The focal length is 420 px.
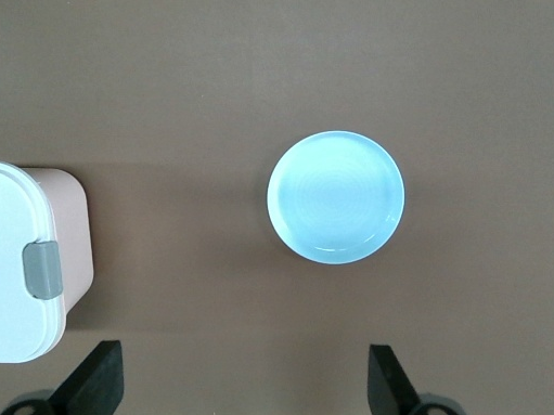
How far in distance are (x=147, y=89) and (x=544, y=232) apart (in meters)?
0.582

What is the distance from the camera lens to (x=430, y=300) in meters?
0.611

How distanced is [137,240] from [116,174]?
0.099m

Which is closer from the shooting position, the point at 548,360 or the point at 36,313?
the point at 36,313

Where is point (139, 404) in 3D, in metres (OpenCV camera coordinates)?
(-0.222, 0.318, 0.677)

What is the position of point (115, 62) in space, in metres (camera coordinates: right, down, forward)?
(-0.218, -0.196, 0.561)

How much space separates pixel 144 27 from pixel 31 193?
259mm

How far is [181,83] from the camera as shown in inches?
22.14

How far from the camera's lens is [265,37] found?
0.544 metres

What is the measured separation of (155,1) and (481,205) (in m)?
0.517

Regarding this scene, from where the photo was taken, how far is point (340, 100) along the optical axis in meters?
0.556

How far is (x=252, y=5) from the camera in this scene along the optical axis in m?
0.536

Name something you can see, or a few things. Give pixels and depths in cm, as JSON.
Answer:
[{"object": "light blue plate", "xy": [335, 198], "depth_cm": 58.2}]

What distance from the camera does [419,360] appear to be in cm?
63.3

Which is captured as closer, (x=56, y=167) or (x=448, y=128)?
(x=448, y=128)

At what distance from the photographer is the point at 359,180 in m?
0.576

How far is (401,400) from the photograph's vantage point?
0.115 m

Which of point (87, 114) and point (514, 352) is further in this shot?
point (514, 352)
